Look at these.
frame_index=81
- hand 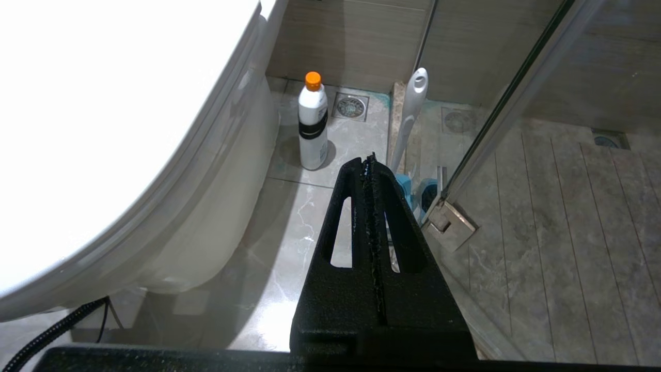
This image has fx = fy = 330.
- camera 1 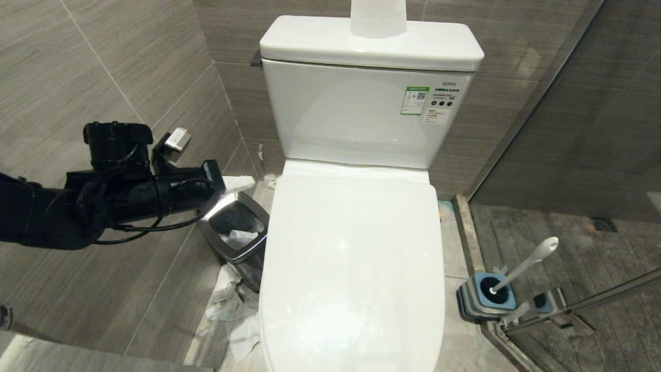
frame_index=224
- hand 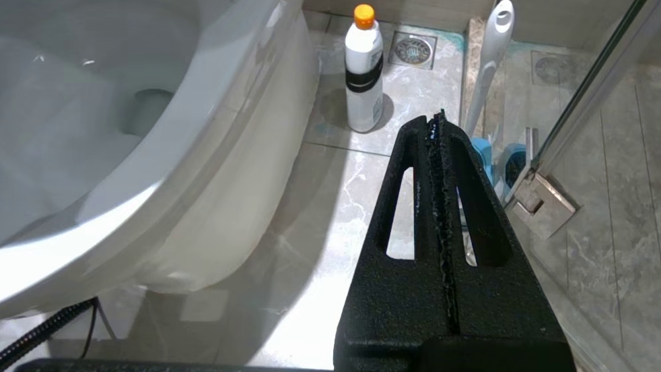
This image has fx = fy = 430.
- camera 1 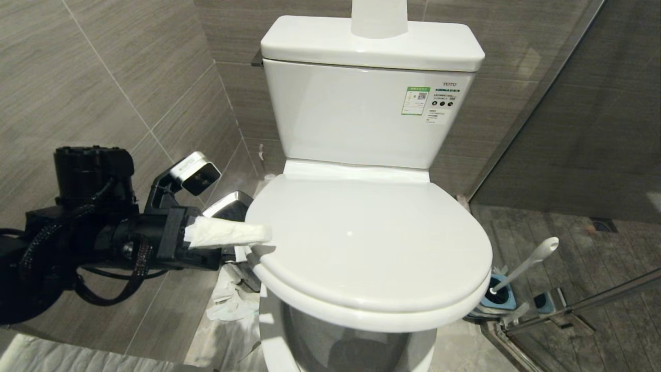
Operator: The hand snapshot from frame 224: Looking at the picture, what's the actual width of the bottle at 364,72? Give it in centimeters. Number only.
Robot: 6.1
